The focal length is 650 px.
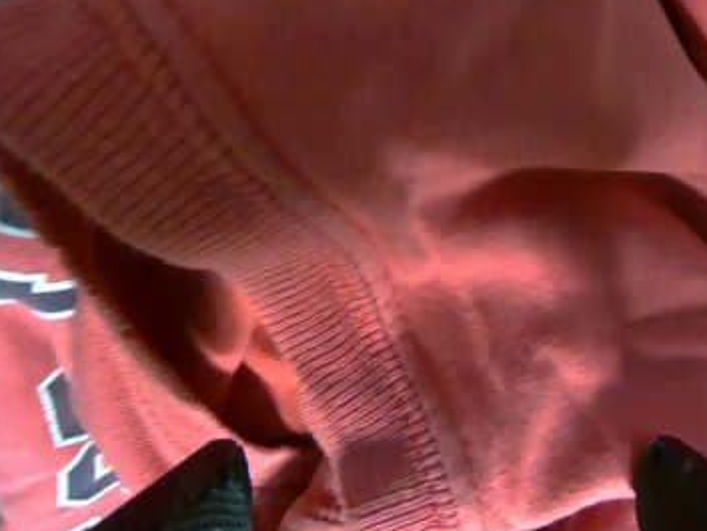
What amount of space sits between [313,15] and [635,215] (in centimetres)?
5.6

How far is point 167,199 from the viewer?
0.072m

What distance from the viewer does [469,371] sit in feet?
0.304

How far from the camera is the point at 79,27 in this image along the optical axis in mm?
67

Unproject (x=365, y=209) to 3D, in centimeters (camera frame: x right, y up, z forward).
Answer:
(0.2, 0.7, 7.6)

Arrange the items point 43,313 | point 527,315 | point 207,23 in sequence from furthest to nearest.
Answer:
1. point 43,313
2. point 527,315
3. point 207,23

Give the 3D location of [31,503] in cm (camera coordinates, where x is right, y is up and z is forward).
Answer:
(-6.5, -4.9, 14.4)

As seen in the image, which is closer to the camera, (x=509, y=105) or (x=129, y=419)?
(x=509, y=105)

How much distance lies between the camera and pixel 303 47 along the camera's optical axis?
0.068 metres

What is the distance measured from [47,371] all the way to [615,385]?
0.327 feet

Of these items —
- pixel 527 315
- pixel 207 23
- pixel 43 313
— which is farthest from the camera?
pixel 43 313

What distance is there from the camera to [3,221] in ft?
0.346

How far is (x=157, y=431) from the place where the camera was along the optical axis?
4.78 inches

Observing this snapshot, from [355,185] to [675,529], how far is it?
0.059 meters

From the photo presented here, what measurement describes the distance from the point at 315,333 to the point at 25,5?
4.8 centimetres

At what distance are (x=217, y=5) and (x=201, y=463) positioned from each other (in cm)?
5.5

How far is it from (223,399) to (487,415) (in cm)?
4.7

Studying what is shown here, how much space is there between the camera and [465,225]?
0.084 meters

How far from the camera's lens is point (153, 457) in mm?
125

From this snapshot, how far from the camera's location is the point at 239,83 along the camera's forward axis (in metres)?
0.067

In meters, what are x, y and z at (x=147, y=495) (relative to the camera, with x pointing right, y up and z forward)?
(-0.023, -0.026, 0.078)

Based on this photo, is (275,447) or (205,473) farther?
(275,447)

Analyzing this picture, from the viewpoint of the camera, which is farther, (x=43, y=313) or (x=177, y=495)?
(x=43, y=313)
